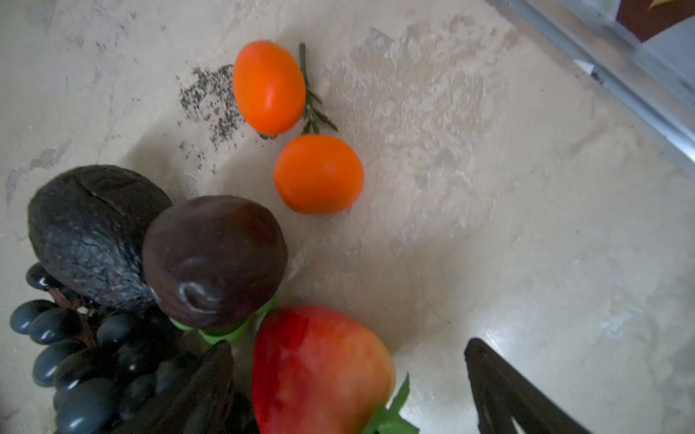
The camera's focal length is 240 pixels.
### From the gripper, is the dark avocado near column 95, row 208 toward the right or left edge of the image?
left

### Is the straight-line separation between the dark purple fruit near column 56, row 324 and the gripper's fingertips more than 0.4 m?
no

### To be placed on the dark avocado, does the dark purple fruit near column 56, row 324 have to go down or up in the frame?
up

